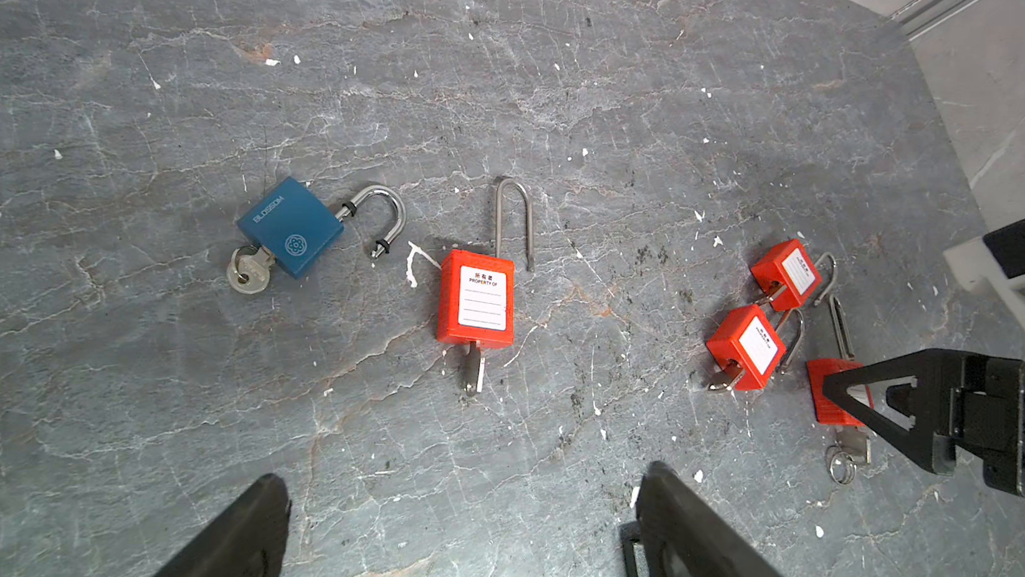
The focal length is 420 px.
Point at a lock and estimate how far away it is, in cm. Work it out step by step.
Position in the image: (747, 347)
Endpoints: (755, 304), (755, 390)
Apparent size = 390 - 304 = 86 px
Physical size ≈ 5.7 cm
Depth = focal length · physical size / apparent size = 420 · 5.7 / 86 = 27.8 cm
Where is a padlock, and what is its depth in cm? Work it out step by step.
Position in the image: (476, 276)
Endpoints: (442, 272), (513, 292)
Apparent size = √((513 - 442)² + (292 - 272)²) = 74 px
Physical size ≈ 4.1 cm
Depth = focal length · physical size / apparent size = 420 · 4.1 / 74 = 23.3 cm
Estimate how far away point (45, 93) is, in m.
0.20
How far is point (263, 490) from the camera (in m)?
0.08
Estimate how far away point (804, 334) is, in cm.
34.8
